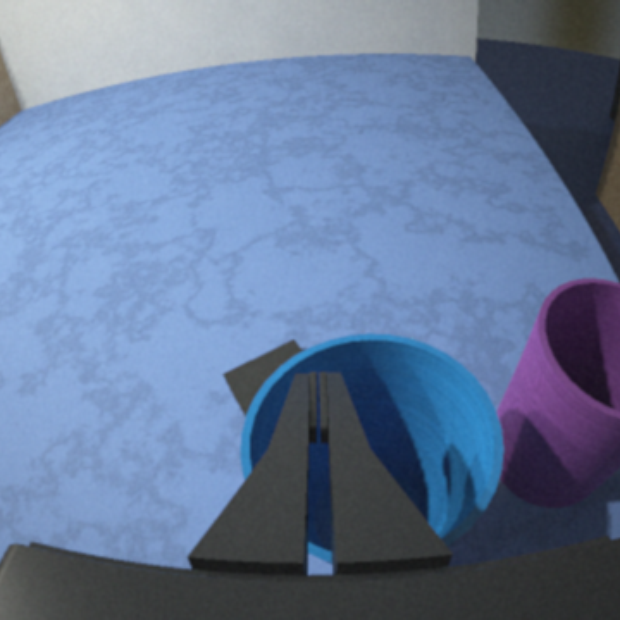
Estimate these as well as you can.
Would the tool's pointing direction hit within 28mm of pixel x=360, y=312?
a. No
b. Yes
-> a
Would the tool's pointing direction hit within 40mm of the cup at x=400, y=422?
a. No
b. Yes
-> a
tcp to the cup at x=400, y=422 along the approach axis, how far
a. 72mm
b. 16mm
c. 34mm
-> c
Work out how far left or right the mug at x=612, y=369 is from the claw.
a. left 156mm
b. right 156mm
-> b
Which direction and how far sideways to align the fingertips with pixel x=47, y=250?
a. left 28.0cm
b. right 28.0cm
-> a
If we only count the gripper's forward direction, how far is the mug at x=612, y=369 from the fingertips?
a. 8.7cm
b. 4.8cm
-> b
